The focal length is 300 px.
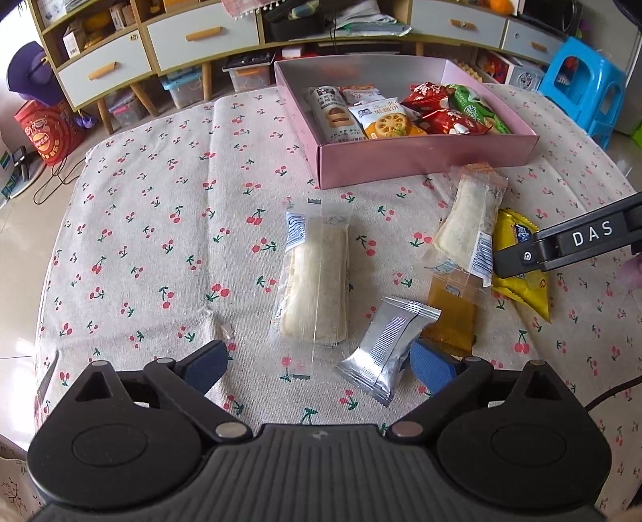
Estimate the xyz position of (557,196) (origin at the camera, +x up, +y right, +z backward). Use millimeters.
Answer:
(85, 267, -246)

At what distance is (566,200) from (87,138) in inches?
61.32

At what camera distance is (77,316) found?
0.190m

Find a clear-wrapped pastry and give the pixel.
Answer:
[315,281]

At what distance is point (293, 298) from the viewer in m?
0.176

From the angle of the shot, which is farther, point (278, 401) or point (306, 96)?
point (306, 96)

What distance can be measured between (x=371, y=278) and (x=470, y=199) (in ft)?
0.316

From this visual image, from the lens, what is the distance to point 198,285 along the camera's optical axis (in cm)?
20.2

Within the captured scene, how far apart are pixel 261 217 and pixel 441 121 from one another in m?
0.186

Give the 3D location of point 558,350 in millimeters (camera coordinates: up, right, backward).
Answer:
(-59, 182, -166)

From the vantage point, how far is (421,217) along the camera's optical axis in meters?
0.223

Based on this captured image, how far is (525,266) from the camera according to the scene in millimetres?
148

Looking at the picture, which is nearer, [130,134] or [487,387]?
[487,387]

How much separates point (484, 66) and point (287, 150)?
1.524 m

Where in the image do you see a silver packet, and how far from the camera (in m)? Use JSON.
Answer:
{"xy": [387, 349], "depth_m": 0.154}

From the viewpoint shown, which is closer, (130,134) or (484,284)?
(484,284)

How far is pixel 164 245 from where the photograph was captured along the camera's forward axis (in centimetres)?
22.1

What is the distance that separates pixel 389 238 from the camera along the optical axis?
0.704ft

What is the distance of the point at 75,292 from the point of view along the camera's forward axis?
0.659 ft
